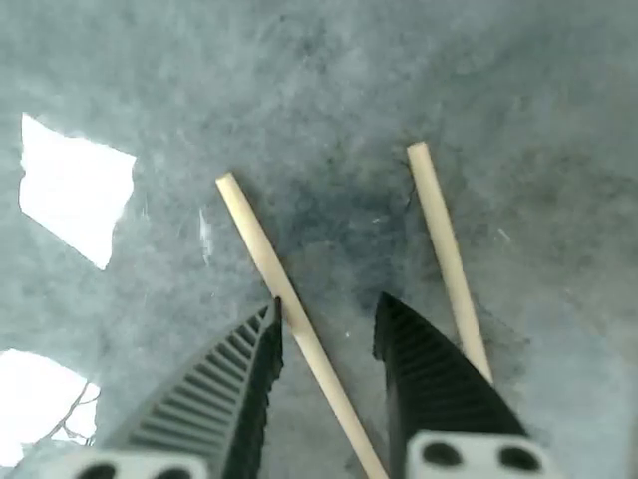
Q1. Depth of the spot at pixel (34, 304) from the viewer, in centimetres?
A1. About 12.3 centimetres.

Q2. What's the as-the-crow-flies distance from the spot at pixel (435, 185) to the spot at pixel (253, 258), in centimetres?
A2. About 5.0 centimetres.

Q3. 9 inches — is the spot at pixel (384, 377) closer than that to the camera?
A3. Yes.

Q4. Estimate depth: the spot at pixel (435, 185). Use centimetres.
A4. About 11.0 centimetres.

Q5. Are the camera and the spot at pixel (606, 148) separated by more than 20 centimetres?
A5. No.

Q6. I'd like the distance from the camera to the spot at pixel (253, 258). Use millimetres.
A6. About 118 millimetres.

